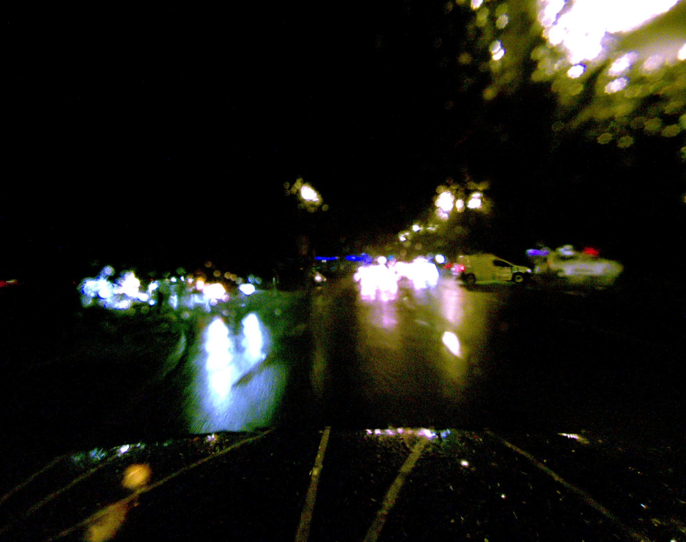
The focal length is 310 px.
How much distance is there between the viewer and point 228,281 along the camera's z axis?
14.5 m

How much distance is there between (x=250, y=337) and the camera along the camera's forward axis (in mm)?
7842

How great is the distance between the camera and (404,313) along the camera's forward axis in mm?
10311

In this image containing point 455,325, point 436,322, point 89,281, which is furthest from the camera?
point 89,281

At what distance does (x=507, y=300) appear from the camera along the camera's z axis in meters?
12.0

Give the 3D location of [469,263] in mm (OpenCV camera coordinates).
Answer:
(8038, -516, 20084)

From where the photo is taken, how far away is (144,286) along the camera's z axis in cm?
2291

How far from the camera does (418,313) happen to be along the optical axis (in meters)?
10.00

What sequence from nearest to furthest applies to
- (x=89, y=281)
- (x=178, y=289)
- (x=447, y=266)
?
(x=447, y=266) < (x=178, y=289) < (x=89, y=281)

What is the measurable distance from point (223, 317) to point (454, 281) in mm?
14562

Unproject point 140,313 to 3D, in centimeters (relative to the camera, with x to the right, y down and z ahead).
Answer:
(-860, 179, 1269)

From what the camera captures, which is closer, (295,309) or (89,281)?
(295,309)

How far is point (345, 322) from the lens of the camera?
30.0ft

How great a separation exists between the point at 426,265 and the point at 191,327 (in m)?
43.8

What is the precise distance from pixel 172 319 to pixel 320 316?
4.57 m

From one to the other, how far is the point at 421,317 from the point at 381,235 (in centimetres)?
3658

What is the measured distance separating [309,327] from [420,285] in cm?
1332

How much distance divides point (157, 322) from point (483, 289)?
18042 millimetres

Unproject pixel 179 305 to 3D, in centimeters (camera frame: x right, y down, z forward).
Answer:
(-936, 194, 1726)

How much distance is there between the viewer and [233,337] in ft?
25.9

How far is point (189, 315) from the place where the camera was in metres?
12.4

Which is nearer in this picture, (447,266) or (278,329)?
(278,329)

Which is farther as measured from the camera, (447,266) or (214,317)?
(447,266)
